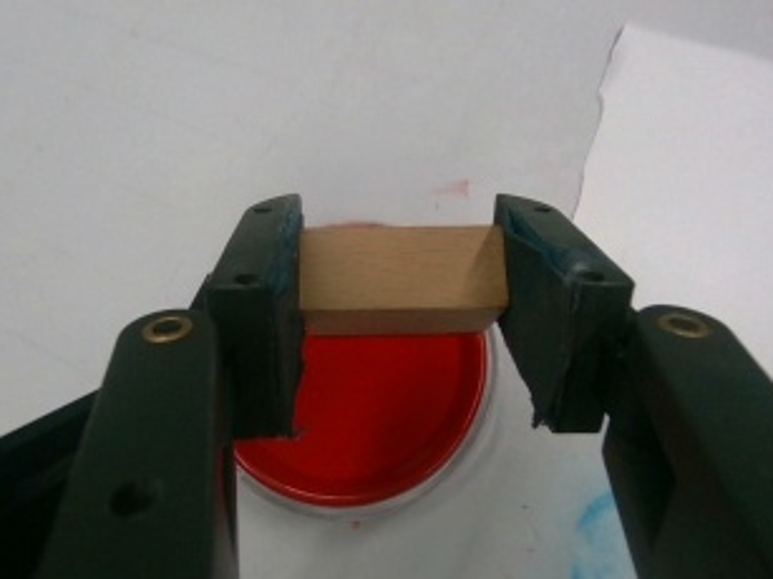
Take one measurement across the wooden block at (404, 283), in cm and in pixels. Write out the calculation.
True span ≈ 1.9 cm
Opposite edges: (404, 227), (404, 333)
Apparent span = 333 − 227 = 106 px
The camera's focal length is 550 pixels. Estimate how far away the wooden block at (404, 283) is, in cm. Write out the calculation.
Distance from the camera = focal length × true span ÷ apparent span = 550 × 1.9 ÷ 106 = 9.9 cm
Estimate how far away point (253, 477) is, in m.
0.136
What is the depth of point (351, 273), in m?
0.090
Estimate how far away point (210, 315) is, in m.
0.073
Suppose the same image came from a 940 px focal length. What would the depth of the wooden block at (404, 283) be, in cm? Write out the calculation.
Distance from the camera = focal length × true span ÷ apparent span = 940 × 1.9 ÷ 106 = 16.8 cm
